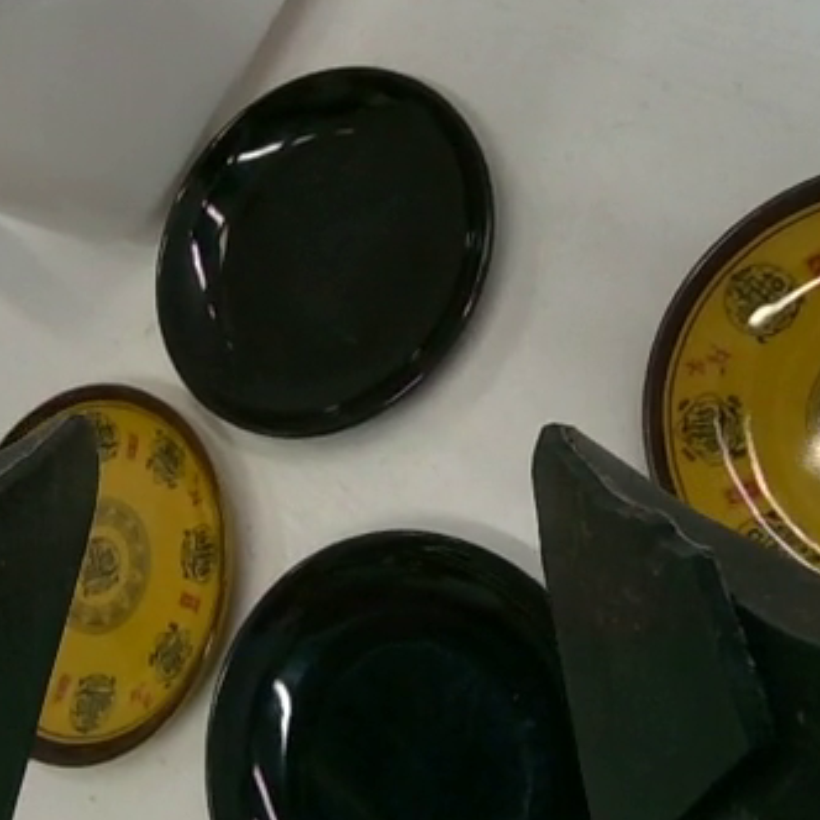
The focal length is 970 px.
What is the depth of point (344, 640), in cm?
33.7
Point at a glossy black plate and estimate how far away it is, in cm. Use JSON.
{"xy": [322, 265], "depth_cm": 38.4}
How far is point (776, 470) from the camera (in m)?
0.286
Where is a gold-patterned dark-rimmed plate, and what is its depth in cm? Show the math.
Location: (146, 611)
Opposite edges: (105, 385), (141, 739)
Size in the image = sqrt((141 - 105)^2 + (739 - 385)^2) = 356 px
True size ≈ 14.2 cm
Depth = focal length * true size / size in the image = 970 * 14.2 / 356 = 38.7 cm
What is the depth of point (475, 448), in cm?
34.0
